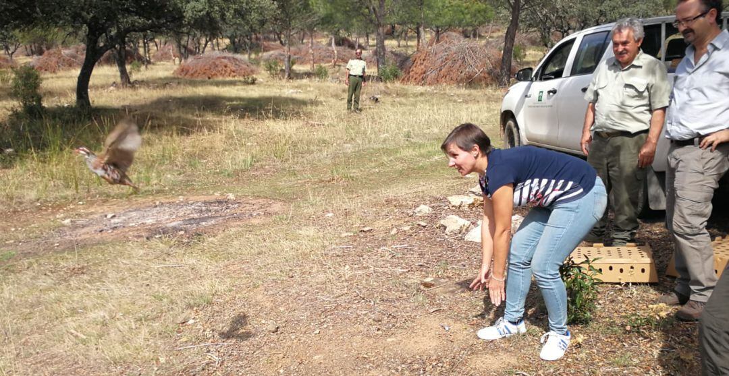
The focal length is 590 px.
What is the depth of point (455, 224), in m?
5.363
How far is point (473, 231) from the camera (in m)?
5.141
